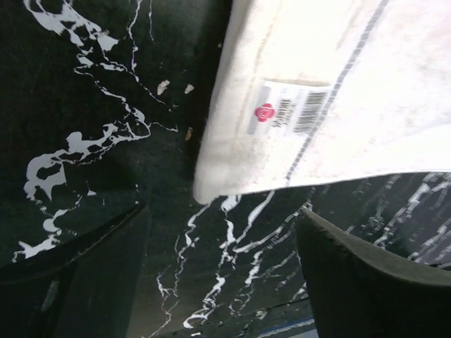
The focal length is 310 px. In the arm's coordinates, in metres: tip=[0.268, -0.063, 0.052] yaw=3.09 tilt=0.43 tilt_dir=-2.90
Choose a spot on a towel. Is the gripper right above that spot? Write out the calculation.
Towel: pixel (370, 87)
Going straight down, the gripper lands at: (209, 190)
Gap right in the picture ≈ 0.096 m
Gap up in the picture ≈ 0.036 m
Picture right, in the arm's axes = (cos(yaw), sin(yaw)) = (cos(3.09), sin(3.09)) = (-0.999, 0.052)
Picture up, in the arm's axes = (-sin(yaw), cos(yaw)) = (-0.052, -0.999)
Move = gap right * picture right + gap up * picture up = 0.096 * (-0.999, 0.052) + 0.036 * (-0.052, -0.999) = (-0.098, -0.031) m
New position = tip + move = (0.268, -0.063) + (-0.098, -0.031) = (0.170, -0.094) m
Length of the move = sqrt((-0.098)^2 + (-0.031)^2) = 0.103 m
Lined up (within 0.02 m)? 0.103 >= 0.02, so no
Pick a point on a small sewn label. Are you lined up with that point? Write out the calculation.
Small sewn label: pixel (289, 105)
Going straight down, the gripper lands at: (209, 190)
Gap right in the picture ≈ 0.041 m
Gap up in the picture ≈ 0.041 m
Picture right, in the arm's axes = (cos(yaw), sin(yaw)) = (cos(3.09), sin(3.09)) = (-0.999, 0.052)
Picture up, in the arm's axes = (-sin(yaw), cos(yaw)) = (-0.052, -0.999)
Move = gap right * picture right + gap up * picture up = 0.041 * (-0.999, 0.052) + 0.041 * (-0.052, -0.999) = (-0.043, -0.039) m
New position = tip + move = (0.268, -0.063) + (-0.043, -0.039) = (0.225, -0.102) m
Length of the move = sqrt((-0.043)^2 + (-0.039)^2) = 0.058 m
Lined up (within 0.02 m)? 0.058 >= 0.02, so no
